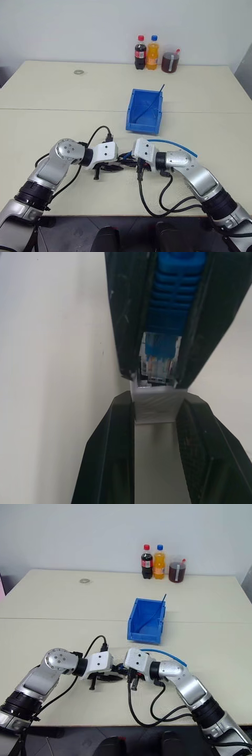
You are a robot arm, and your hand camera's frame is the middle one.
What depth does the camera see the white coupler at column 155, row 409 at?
around 3.4 inches
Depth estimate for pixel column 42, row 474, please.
around 3.7 inches
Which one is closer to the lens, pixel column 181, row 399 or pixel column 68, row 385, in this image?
pixel column 181, row 399
